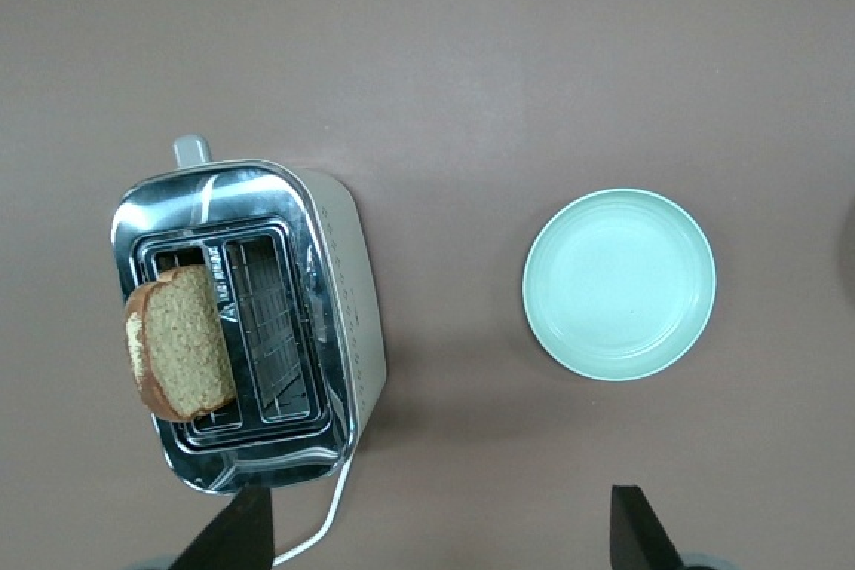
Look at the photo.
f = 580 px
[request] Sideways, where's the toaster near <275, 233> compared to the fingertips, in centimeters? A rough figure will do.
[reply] 14 cm to the left
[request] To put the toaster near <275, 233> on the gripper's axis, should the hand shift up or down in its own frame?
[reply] up
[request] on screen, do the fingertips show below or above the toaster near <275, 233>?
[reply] below
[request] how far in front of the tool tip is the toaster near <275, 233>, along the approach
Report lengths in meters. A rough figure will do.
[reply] 0.25 m
